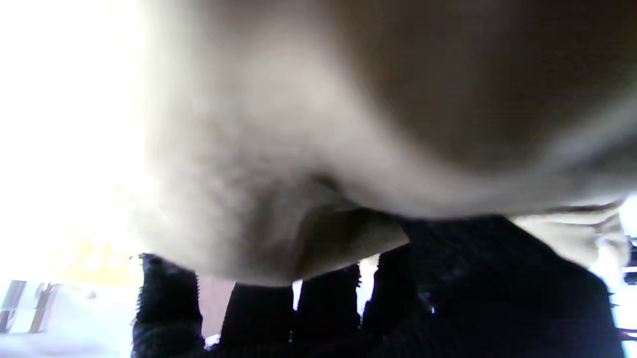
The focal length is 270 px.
Seen from the camera, of point (134, 268) and point (45, 316) the further one is point (45, 316).
Point (23, 338) sits 37.6 centimetres from the camera.
Point (23, 259) and point (45, 316) are 28.3 centimetres apart.
Weighing point (16, 333) against point (125, 325) for camera distance, the nearer is point (16, 333).
The distance from the camera to point (31, 231) is 22.2 centimetres.
From the viewpoint of this photo, point (23, 259) is 21.4 centimetres away.
